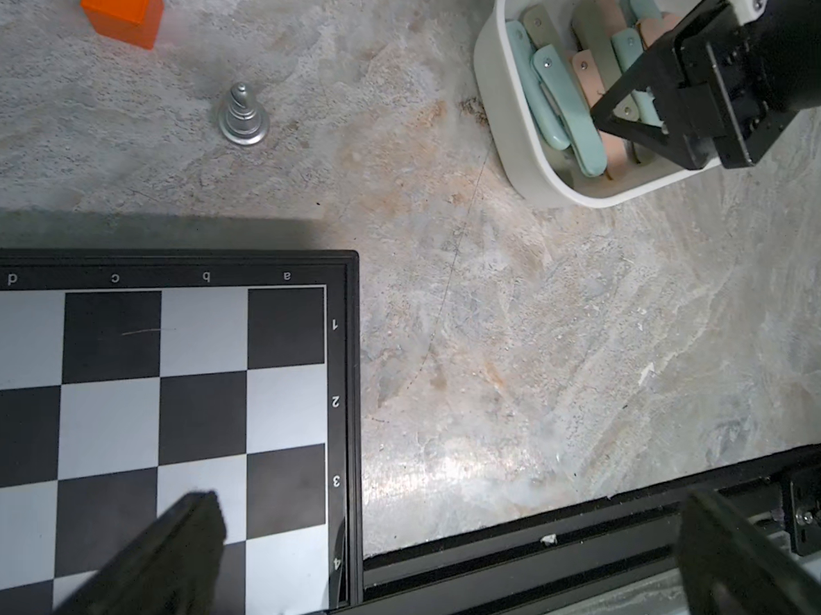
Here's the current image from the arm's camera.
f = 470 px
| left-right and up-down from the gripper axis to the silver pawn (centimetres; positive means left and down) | 11.6, -2.7 |
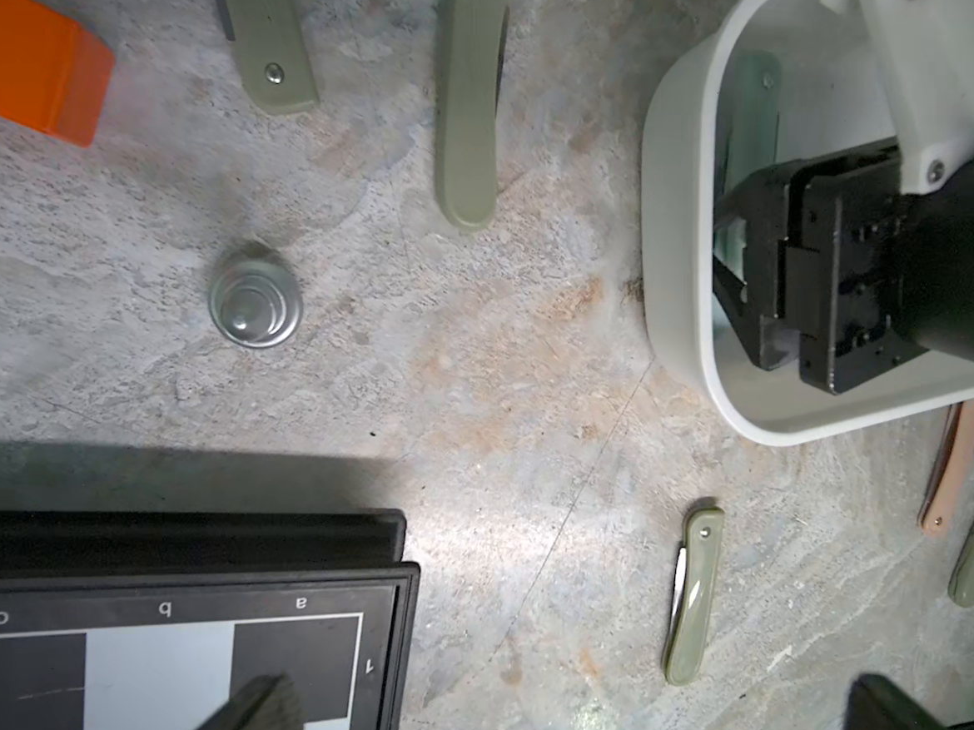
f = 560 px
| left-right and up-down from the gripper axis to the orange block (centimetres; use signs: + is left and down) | 14.3, -9.5 |
